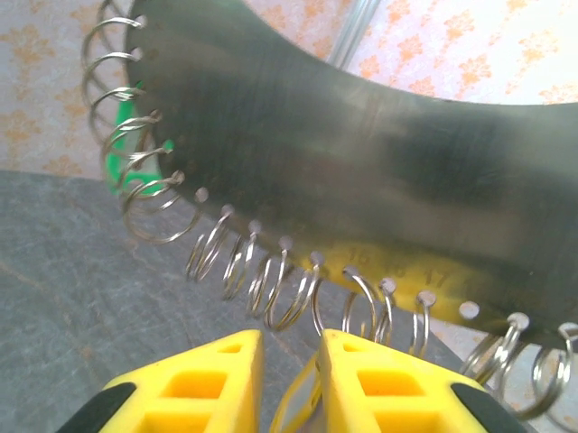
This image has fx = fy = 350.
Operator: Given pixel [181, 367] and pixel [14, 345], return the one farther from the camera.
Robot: Pixel [14, 345]
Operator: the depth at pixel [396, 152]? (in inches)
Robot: 3.2 inches
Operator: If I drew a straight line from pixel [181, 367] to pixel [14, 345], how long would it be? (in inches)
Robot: 12.3 inches
